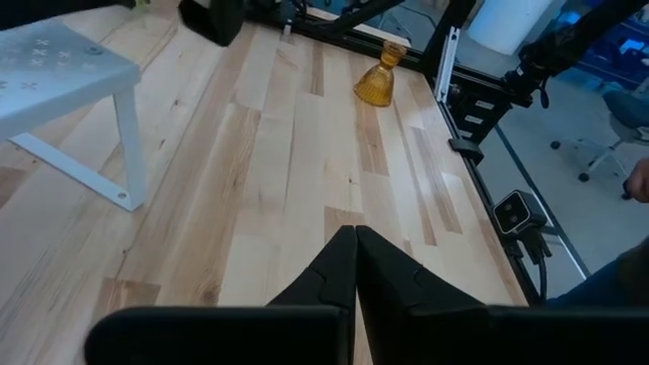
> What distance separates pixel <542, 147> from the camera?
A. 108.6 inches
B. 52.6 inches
A
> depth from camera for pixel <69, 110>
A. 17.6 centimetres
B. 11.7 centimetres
A
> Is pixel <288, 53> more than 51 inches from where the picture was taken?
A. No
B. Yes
A
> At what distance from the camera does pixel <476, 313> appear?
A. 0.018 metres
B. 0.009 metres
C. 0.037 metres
C
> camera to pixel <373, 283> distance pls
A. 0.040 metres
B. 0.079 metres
B
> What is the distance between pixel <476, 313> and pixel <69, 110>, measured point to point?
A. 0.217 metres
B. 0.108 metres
A
